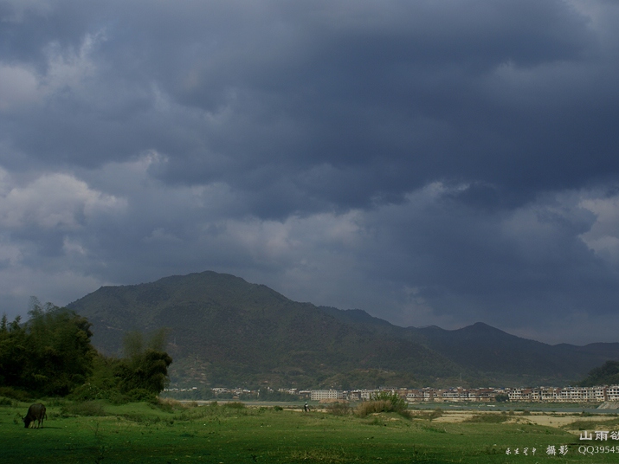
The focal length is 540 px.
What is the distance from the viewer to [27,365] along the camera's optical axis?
140 feet

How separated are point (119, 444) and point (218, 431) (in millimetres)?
7825

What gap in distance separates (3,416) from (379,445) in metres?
18.6

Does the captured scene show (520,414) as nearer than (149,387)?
No

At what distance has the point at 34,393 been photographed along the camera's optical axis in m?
42.0

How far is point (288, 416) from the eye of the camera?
3885cm

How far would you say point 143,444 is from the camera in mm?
19640

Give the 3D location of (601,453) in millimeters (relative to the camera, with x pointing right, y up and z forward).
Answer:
(10062, -7628, 18663)

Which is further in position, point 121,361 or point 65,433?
point 121,361

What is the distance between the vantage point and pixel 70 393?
44.5 meters

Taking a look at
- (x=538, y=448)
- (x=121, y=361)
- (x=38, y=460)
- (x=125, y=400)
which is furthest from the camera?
(x=121, y=361)

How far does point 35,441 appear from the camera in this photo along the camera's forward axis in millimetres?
18460

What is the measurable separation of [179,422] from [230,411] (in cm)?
870

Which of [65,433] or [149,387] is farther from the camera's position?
[149,387]

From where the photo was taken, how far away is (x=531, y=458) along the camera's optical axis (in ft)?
57.8

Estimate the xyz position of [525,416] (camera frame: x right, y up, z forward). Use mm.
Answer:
(27136, -23172, 67871)

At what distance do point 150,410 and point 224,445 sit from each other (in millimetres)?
23384

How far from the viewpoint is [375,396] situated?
50.4 m

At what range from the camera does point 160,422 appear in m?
31.9

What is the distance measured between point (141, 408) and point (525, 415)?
53.0 m

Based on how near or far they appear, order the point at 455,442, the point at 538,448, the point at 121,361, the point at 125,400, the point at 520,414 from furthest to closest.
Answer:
the point at 520,414, the point at 121,361, the point at 125,400, the point at 455,442, the point at 538,448

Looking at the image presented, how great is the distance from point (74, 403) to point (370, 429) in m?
20.0

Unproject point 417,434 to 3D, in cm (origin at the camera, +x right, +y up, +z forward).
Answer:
(587, -1096, 2938)
